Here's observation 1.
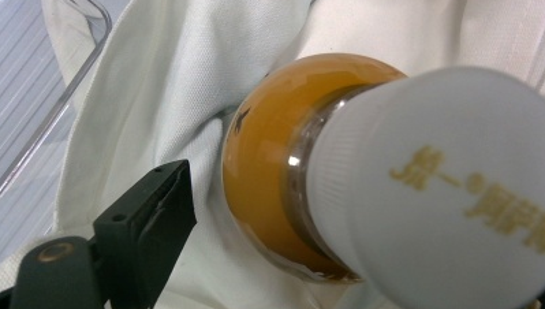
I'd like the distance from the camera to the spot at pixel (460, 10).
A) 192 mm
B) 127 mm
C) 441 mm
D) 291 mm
A

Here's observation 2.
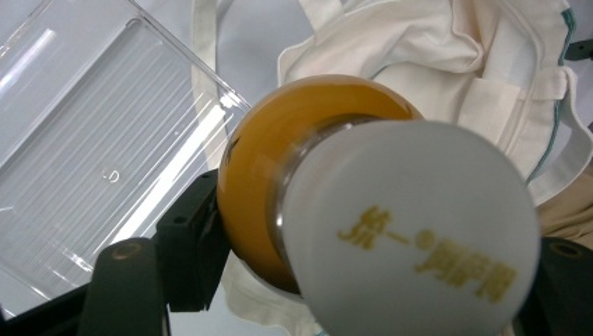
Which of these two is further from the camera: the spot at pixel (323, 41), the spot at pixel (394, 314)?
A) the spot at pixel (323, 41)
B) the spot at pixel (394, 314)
A

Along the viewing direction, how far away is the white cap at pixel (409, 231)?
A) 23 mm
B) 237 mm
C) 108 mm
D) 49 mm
D

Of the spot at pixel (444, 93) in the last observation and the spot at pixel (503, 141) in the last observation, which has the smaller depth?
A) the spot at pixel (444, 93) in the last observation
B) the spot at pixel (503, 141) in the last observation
B

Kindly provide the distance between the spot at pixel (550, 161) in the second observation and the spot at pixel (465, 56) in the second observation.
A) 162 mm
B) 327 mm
A

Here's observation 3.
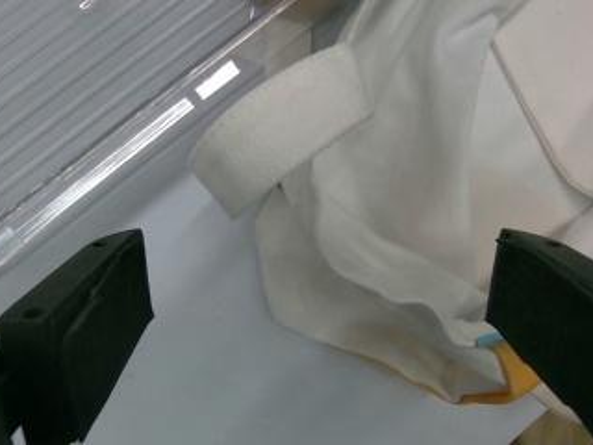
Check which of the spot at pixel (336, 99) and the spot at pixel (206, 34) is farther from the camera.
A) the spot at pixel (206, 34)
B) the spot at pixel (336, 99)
A

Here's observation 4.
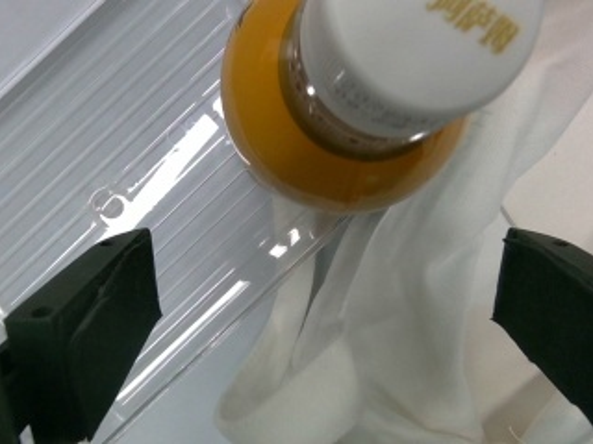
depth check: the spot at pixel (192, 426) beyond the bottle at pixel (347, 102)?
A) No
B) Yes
B

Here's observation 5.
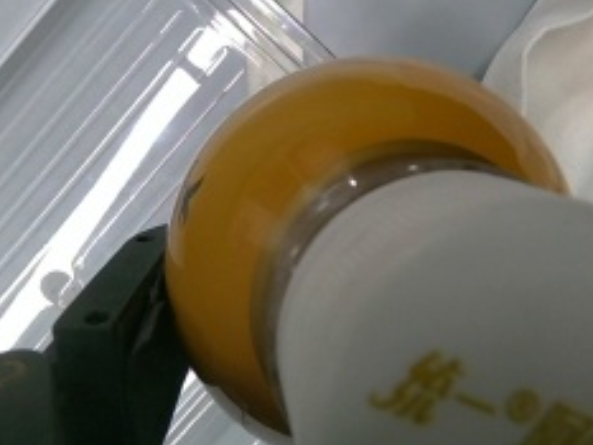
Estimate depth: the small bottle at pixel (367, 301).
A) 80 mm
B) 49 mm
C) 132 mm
B

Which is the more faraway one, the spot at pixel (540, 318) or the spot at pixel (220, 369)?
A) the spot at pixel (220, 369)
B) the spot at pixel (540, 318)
A

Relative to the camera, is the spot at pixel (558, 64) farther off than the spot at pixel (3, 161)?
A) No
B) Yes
A

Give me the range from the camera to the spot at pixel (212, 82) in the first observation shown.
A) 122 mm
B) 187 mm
A

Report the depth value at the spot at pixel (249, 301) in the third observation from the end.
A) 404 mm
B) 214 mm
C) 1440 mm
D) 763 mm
B

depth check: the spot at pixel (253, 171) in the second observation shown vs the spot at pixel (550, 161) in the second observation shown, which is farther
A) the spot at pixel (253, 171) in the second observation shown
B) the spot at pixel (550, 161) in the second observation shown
B

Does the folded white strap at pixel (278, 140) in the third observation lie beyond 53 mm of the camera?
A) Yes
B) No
A

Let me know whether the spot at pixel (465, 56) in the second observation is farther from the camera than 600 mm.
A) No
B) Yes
A

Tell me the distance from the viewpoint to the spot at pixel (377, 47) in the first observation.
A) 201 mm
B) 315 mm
A

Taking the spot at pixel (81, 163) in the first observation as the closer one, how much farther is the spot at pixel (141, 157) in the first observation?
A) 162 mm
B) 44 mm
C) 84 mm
B

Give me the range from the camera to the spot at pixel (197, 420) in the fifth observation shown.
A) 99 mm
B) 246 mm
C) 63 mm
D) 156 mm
B

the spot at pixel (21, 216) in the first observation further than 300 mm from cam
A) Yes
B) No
B

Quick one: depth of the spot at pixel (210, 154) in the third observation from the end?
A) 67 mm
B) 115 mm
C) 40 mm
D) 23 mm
B

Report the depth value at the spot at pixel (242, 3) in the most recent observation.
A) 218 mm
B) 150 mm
A

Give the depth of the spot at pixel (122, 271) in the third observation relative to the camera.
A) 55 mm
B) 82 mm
B

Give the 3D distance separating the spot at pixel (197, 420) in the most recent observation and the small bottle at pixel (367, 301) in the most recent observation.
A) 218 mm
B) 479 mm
A

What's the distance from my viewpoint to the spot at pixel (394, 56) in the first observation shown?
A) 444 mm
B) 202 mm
B

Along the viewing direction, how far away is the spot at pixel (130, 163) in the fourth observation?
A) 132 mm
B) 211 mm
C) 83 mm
B

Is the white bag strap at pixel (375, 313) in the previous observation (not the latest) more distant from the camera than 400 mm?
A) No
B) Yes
A

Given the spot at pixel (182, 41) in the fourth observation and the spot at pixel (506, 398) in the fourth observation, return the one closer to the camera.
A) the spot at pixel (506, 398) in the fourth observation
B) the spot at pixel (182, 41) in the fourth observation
B

